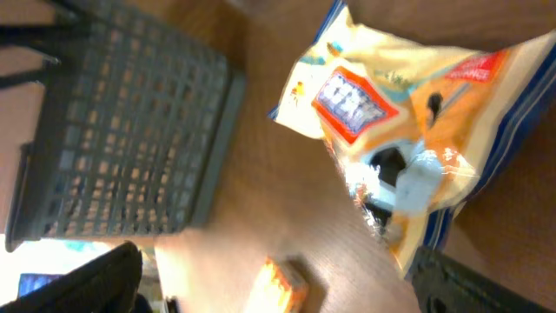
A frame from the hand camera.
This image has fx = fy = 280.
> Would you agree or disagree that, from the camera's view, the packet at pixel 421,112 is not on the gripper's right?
disagree
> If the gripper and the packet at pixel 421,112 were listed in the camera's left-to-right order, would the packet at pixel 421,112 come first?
no
